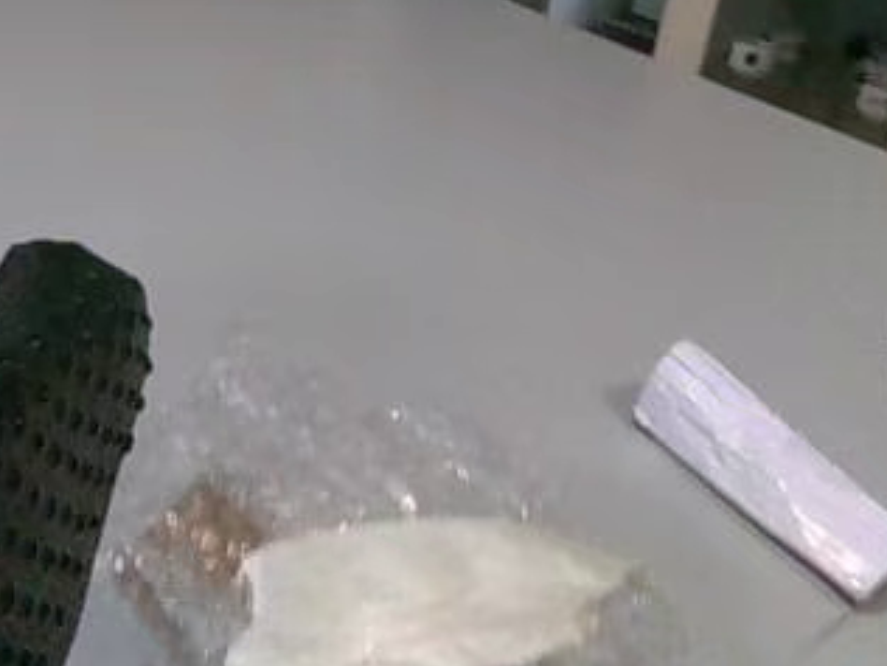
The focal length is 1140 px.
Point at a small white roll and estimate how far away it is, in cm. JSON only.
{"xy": [776, 467], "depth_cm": 33.7}
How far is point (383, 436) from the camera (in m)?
0.286
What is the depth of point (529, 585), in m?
0.232
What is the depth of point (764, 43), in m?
1.277
